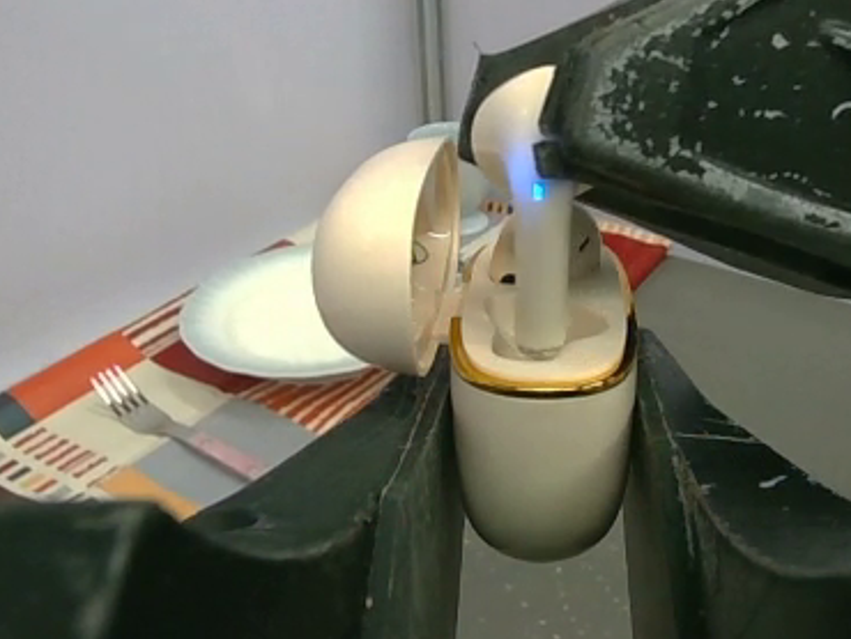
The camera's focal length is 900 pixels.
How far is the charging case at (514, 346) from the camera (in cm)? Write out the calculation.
True size ≈ 5.1 cm
Edges: (375, 157), (623, 495)
Apparent size = √((623 - 375)² + (495 - 157)²) = 419 px
Depth = focal length · true size / apparent size = 900 · 5.1 / 419 = 11.0 cm
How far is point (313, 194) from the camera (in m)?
0.924
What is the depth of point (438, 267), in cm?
12.5
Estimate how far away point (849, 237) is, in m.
0.101
